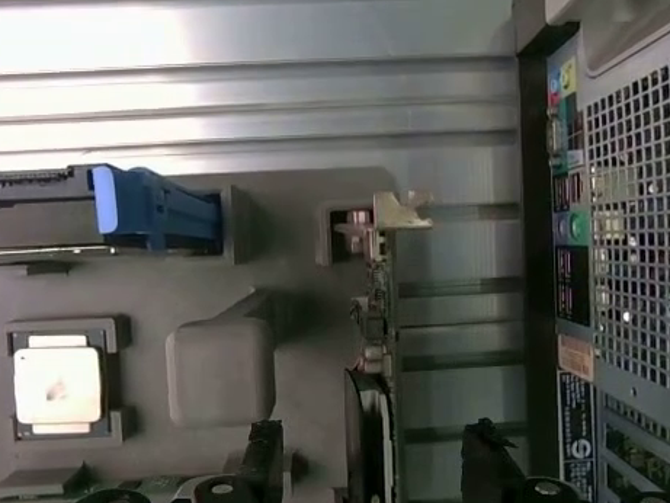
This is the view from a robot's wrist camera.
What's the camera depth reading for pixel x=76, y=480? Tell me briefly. The camera sees pixel x=76, y=480 at a depth of 29cm.
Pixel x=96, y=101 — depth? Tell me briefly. The range from the camera to pixel x=96, y=101 is 30cm.
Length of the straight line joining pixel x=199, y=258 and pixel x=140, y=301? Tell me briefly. Straight-line distance, pixel x=199, y=258 to pixel x=140, y=301: 6cm.
